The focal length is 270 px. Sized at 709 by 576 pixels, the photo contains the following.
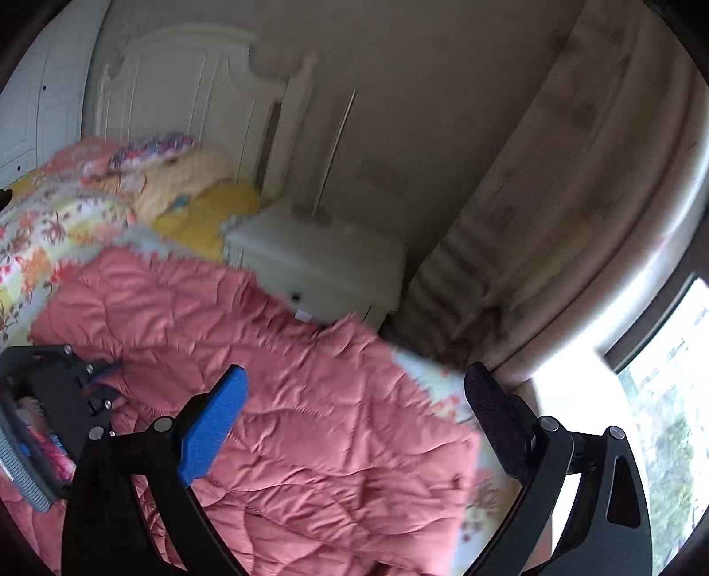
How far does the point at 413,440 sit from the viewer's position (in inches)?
10.96

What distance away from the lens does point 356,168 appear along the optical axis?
0.906 m

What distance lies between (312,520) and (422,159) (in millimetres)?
976

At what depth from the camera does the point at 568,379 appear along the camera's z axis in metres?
0.392

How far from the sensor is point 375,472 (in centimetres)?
24.3

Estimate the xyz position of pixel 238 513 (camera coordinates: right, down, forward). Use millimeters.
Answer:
(-105, 197, 167)

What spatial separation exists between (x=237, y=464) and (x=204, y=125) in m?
1.209

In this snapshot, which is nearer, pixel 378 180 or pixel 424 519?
pixel 424 519

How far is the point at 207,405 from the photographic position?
76 mm

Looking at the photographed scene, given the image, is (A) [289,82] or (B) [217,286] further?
(A) [289,82]

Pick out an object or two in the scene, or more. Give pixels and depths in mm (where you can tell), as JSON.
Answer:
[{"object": "white headboard", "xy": [186, 84]}, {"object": "floral sheet", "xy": [40, 239]}, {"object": "white nightstand", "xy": [319, 261], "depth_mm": 770}, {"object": "bright window", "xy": [664, 398]}]

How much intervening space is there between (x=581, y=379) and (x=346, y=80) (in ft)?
3.559

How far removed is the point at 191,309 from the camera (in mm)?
311

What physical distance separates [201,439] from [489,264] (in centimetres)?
66.8

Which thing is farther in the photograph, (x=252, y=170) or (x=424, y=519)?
(x=252, y=170)

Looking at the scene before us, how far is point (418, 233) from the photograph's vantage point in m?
1.003

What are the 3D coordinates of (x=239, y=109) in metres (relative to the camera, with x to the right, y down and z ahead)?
(-0.449, -0.709, 0.811)

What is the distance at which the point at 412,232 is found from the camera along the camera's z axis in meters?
1.006
